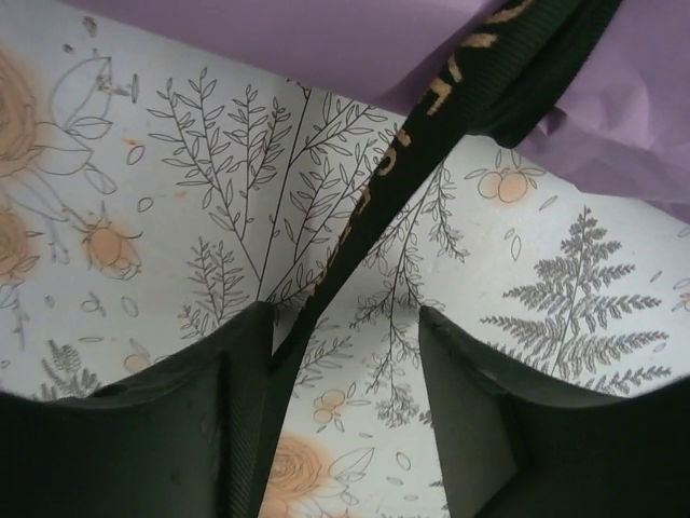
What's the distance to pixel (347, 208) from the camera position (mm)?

137 mm

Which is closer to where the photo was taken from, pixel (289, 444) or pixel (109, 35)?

pixel (109, 35)

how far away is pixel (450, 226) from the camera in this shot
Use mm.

142 mm

